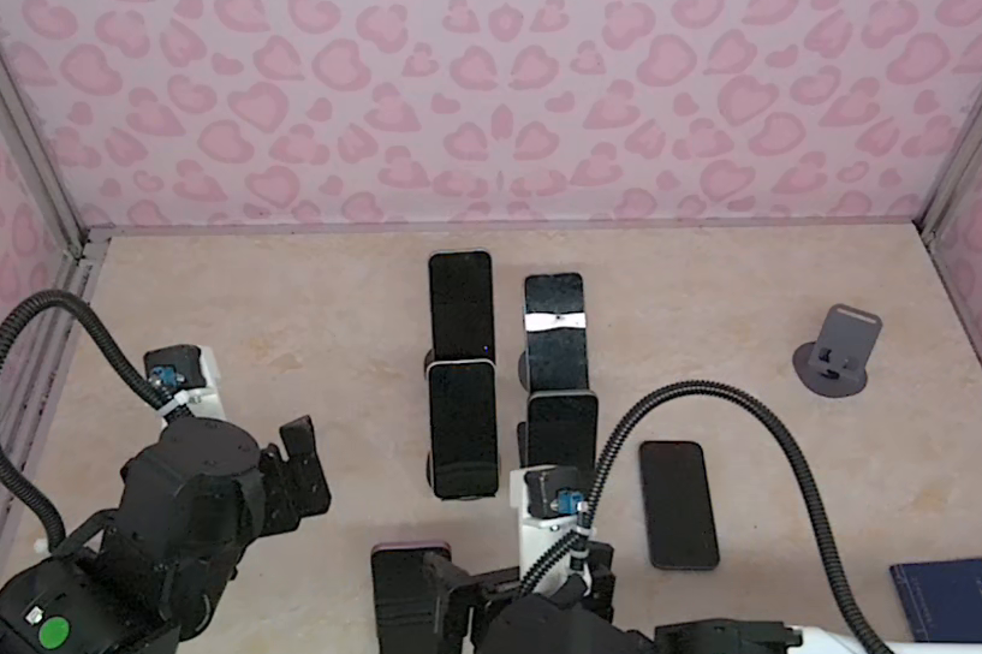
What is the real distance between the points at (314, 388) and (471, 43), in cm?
44.7
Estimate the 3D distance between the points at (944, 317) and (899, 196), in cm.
19.1
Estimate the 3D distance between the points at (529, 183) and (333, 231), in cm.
27.6
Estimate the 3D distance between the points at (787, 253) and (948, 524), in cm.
40.4
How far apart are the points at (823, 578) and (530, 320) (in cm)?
54.2
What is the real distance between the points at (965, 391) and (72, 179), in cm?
115.3
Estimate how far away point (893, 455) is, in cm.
101.7
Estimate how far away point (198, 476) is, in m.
0.480
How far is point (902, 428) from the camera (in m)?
1.035
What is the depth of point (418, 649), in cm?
84.2
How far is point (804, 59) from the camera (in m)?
1.075
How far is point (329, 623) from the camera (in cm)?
88.7
